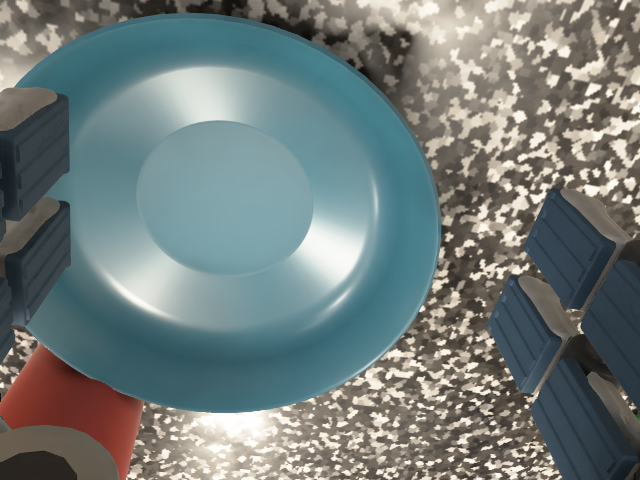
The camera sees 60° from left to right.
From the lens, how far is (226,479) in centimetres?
37.1

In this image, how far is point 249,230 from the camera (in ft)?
0.871

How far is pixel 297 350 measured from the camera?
0.278 meters

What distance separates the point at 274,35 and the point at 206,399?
172 mm

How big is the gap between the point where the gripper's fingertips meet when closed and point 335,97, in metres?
0.089

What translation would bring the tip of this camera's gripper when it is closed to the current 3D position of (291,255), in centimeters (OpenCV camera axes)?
(-1.0, 1.2, 12.4)

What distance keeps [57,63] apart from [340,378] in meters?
0.173

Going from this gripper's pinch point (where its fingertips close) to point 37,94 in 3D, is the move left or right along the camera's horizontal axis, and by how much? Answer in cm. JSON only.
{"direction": "left", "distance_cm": 5.7}

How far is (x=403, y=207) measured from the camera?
0.237 metres

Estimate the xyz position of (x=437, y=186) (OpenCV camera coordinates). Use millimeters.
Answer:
(56, -25, 265)

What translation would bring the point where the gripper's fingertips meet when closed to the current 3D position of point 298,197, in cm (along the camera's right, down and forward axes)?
(-0.6, -1.6, 10.9)

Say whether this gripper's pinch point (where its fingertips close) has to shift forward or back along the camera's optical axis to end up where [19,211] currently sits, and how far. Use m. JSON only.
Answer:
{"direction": "back", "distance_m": 0.036}

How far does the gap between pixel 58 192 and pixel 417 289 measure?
15.9 centimetres

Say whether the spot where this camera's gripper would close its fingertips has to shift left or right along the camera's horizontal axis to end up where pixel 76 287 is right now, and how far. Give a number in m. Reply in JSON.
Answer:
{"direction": "left", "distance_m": 0.108}

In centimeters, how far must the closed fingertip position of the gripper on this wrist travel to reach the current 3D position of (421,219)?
8.9

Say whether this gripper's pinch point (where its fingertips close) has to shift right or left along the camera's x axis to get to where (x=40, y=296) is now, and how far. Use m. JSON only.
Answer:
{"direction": "left", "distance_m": 0.062}

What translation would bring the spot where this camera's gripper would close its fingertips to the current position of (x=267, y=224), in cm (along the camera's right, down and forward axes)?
(-2.1, -0.3, 11.5)

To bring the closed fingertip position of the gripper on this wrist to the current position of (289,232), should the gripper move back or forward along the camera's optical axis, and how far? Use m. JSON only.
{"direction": "forward", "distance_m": 0.118}

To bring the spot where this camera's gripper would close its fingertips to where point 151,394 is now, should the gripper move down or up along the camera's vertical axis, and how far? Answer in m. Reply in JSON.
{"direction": "down", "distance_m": 0.076}

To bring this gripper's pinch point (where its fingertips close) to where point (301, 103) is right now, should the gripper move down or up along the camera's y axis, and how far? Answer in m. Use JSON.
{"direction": "up", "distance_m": 0.052}
